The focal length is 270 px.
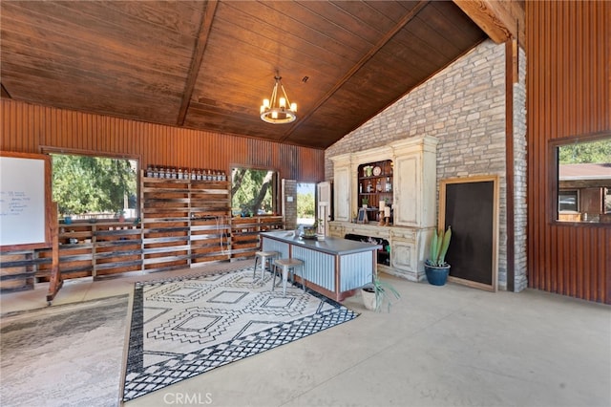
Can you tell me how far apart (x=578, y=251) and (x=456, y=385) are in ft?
11.4

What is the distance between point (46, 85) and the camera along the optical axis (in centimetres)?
442

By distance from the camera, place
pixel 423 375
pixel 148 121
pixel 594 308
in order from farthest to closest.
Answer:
pixel 148 121 → pixel 594 308 → pixel 423 375

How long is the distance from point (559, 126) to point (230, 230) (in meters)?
6.63

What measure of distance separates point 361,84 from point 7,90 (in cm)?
625

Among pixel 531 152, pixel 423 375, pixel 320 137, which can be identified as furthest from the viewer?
pixel 320 137

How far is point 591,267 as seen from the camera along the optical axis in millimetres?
3869

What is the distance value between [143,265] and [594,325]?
7.39 m

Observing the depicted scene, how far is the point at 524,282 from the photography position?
4.49 meters

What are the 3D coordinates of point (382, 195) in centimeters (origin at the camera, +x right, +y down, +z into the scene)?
(186, -20, 643)

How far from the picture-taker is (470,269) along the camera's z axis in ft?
15.4

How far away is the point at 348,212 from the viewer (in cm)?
664

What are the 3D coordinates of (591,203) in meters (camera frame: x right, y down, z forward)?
(4.30, 0.01, 3.99)

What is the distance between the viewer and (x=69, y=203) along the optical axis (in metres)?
5.25

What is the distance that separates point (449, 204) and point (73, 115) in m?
7.40

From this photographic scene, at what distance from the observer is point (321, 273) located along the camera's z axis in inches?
163

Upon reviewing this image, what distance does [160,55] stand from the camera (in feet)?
13.7

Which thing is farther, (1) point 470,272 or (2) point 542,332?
(1) point 470,272

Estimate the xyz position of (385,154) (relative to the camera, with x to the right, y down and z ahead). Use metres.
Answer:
(1.74, -1.07, 5.79)

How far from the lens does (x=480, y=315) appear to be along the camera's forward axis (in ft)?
11.4

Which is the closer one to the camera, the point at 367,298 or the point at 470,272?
the point at 367,298

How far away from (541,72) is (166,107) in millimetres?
6742

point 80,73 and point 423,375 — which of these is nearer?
point 423,375
